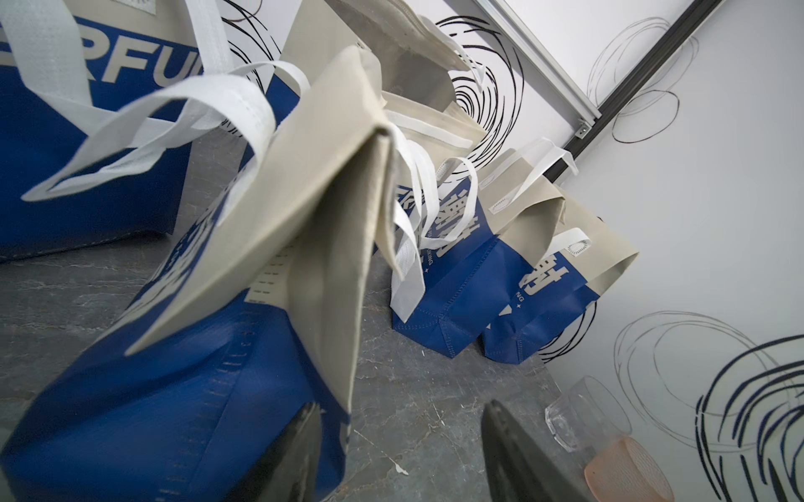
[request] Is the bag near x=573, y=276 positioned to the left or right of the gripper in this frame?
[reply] Right
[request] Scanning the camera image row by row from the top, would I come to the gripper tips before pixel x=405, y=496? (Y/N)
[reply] Y
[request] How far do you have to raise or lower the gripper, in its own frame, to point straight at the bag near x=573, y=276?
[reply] Down 13.0 centimetres
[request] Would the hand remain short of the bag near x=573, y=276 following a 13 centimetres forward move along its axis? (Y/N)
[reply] Y
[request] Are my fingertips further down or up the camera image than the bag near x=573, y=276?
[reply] Down
